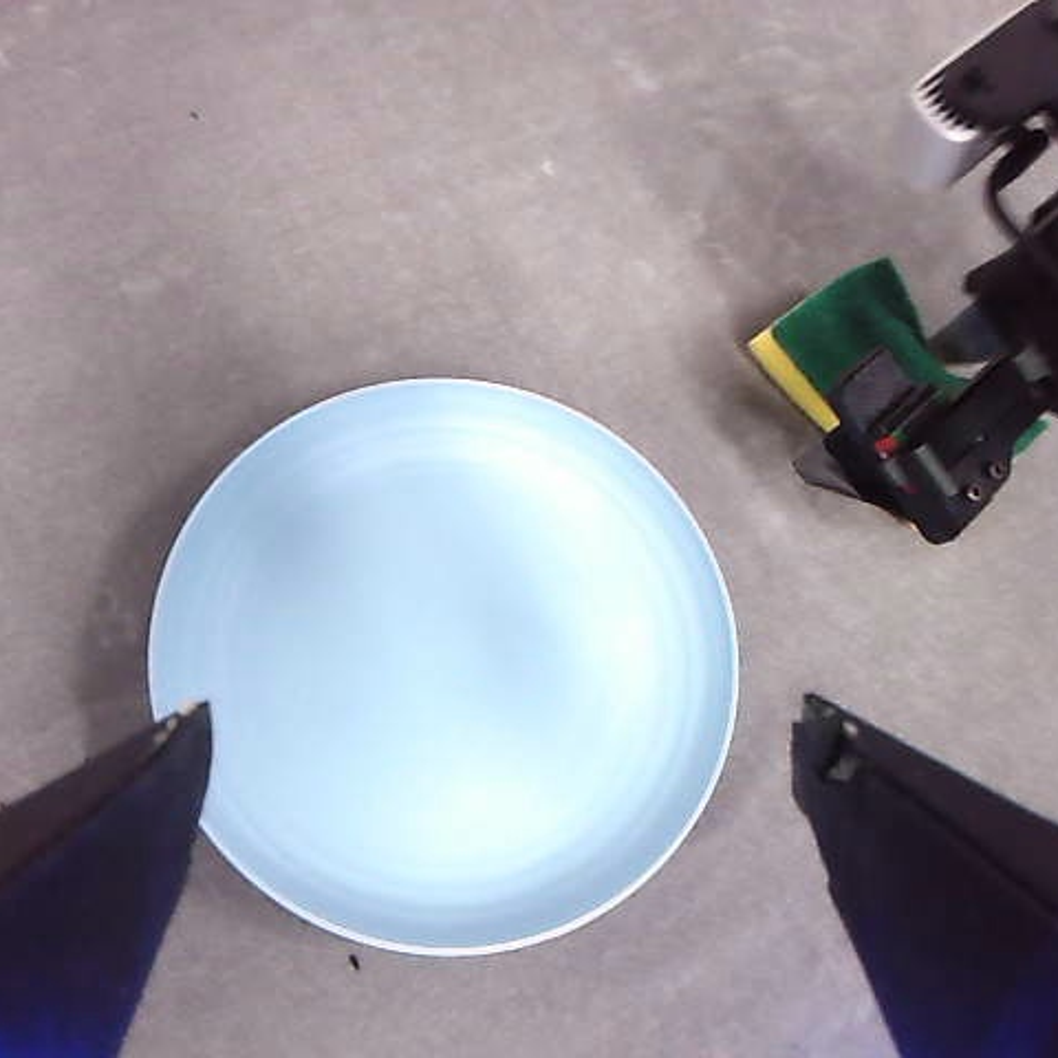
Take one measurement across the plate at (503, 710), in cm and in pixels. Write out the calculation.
Physical span ≈ 20.4 cm
Opposite edges: (336, 398), (559, 935)
Apparent span = √((559 − 336)² + (935 − 398)²) = 581 px
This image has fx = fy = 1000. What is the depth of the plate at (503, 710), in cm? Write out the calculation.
Distance = focal length × physical span ÷ apparent span = 1000 × 20.4 ÷ 581 = 35.1 cm
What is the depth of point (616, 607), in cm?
37.8
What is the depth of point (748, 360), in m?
0.44
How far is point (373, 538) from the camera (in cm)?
37.7
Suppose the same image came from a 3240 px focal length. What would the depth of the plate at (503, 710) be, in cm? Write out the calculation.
Distance = focal length × physical span ÷ apparent span = 3240 × 20.4 ÷ 581 = 113.8 cm
